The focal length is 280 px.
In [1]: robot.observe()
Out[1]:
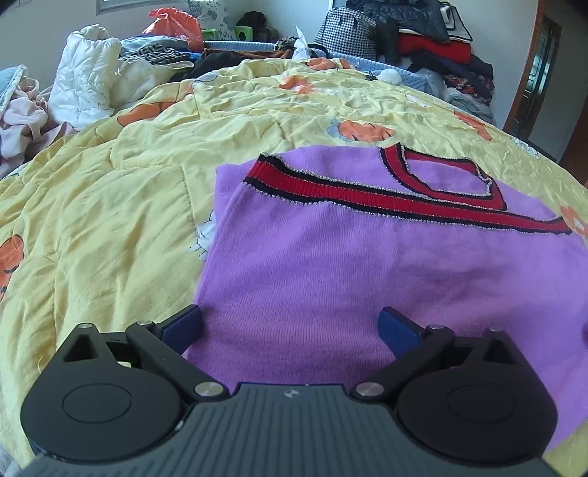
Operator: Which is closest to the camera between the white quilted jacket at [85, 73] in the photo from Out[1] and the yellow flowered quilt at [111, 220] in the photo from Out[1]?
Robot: the yellow flowered quilt
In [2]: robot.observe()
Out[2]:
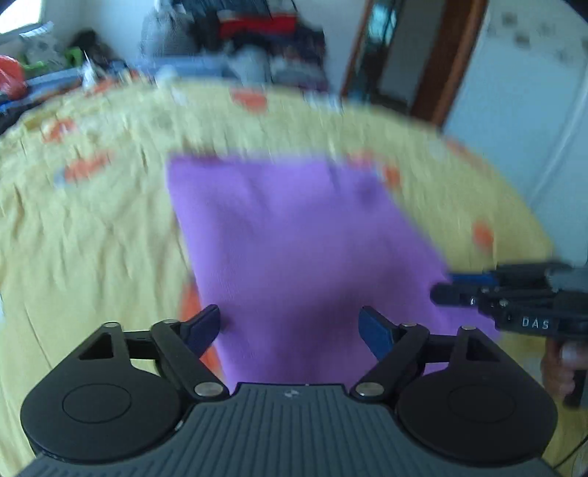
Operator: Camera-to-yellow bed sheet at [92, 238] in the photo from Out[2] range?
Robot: about 21.9 cm
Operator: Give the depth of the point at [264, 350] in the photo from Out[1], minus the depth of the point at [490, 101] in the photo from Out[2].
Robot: -77.8 cm
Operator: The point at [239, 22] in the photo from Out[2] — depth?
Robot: about 135.3 cm
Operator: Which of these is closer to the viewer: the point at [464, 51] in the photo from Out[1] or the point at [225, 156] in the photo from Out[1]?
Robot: the point at [225, 156] in the photo from Out[1]
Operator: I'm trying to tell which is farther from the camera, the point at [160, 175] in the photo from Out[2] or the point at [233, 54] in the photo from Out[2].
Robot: the point at [233, 54] in the photo from Out[2]
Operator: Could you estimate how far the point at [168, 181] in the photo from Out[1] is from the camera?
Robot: about 22.1 cm
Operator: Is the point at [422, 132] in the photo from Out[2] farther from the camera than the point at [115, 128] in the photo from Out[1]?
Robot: yep
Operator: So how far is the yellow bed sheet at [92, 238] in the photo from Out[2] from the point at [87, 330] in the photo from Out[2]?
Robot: about 10.0 cm
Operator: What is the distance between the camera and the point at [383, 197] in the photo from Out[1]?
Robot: about 21.8 cm
